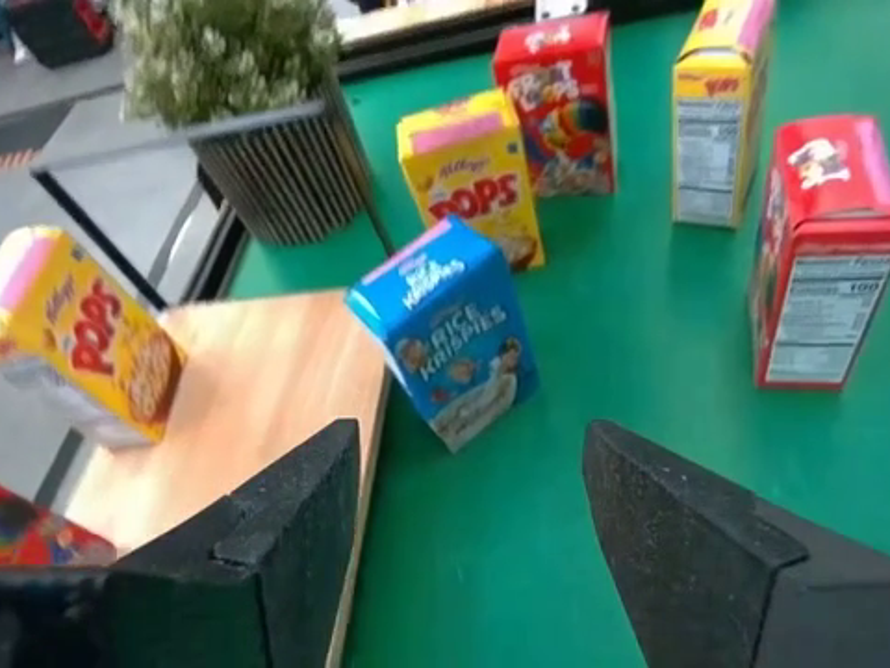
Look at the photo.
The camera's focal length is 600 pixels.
Swiping the potted plant toward the gripper: left or right, from the camera's view?
Right.
If only the gripper can be moved, which way, left or right, should it go in the camera image to line up with the potted plant?
Left.
